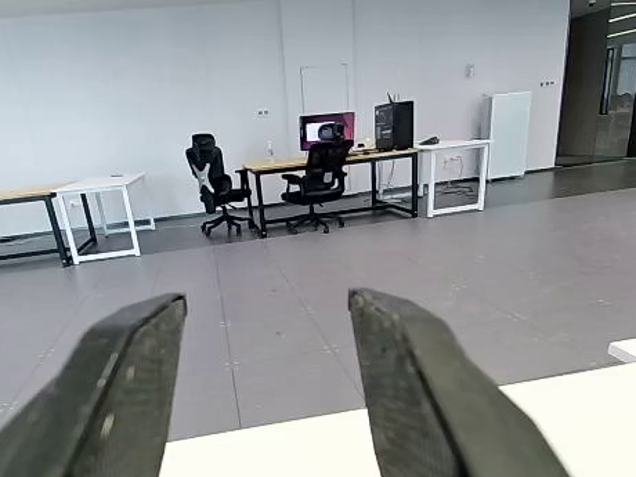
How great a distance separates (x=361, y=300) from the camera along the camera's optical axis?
0.091 meters

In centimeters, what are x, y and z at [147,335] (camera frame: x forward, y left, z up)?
(7.3, 3.1, -1.8)

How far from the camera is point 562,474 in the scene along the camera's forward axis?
0.055m

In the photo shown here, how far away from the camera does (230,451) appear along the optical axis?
350 millimetres

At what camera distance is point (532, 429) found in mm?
61

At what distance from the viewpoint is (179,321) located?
9.2 centimetres

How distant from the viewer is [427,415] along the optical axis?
6.1 centimetres

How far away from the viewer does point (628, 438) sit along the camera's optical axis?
0.380 meters

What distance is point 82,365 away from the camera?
62mm

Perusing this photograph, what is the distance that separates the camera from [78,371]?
0.201 feet
